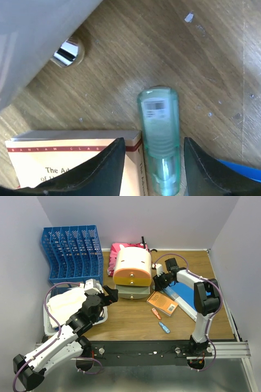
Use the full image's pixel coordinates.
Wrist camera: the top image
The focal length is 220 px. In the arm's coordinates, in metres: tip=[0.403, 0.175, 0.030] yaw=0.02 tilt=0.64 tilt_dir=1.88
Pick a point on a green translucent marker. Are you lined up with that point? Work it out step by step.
Green translucent marker: at (160, 140)
Spot straight below the gripper: (154, 141)
Offset right in the image ≈ 0.004 m
Offset up in the image ≈ 0.002 m
Image right, in the arm's axes = (cos(yaw), sin(yaw)) = (cos(0.02), sin(0.02)) = (1.000, 0.020)
Image up, in the arm's axes = (-sin(yaw), cos(yaw)) = (-0.020, 1.000)
Move = offset right × image right + offset up × image up = 0.004 × (1.000, 0.020) + 0.002 × (-0.020, 1.000) = (0.004, 0.002) m
Goal = tip + move = (0.403, 0.175) + (0.004, 0.002) = (0.407, 0.177) m
Length of the move = √(0.004² + 0.002²) = 0.004 m
Lined up (within 0.02 m)? 0.004 < 0.02, so yes
